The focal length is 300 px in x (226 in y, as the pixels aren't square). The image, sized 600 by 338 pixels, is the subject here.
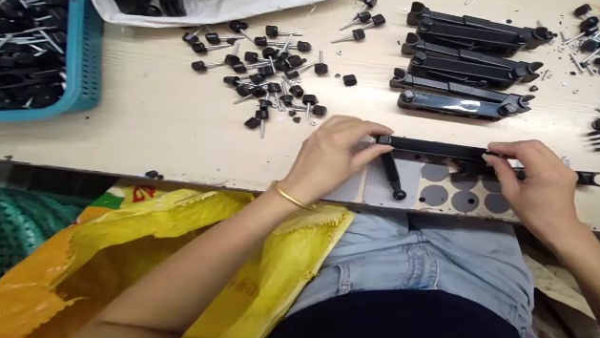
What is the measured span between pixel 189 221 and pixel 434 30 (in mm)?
425

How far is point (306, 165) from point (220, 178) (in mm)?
165

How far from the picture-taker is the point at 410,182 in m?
0.347

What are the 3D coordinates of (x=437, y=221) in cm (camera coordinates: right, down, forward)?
(20.6, 10.5, 42.3)

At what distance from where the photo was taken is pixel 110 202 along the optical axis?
504 millimetres

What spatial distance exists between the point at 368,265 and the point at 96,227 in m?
0.312

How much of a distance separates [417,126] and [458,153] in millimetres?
68

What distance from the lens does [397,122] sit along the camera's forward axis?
349mm

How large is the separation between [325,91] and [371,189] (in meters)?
0.172

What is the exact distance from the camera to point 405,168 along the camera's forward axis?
0.344 meters

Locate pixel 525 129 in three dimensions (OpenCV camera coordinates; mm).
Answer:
(278, -63, 310)

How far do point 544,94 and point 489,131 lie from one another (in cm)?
9.8

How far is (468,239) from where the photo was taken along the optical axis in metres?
0.393

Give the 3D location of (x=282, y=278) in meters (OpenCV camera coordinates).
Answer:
(-0.014, 0.167, 0.386)

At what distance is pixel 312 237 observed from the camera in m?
0.396

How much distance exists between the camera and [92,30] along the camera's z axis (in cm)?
41.9

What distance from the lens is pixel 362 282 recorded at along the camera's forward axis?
12.98 inches

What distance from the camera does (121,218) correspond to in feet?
1.333
